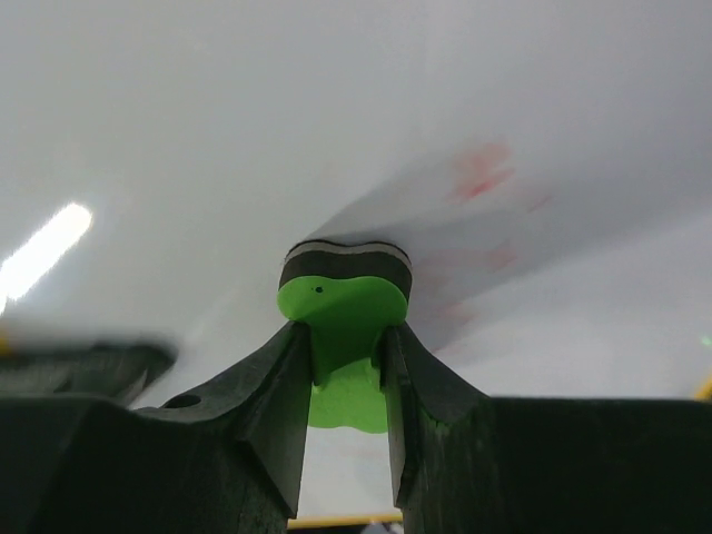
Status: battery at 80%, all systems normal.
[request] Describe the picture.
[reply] A black gripper holds a green eraser with a dark felt edge against a glossy white surface with faint red smudges.
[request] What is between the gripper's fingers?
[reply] A green eraser.
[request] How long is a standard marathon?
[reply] About 42.2 kilometres.
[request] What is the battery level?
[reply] The battery is at 80%.
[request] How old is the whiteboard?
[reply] Can't tell from the photo.
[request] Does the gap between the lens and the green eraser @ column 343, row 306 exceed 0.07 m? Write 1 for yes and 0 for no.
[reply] 1
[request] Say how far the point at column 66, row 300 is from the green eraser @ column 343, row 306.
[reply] 0.100 m.
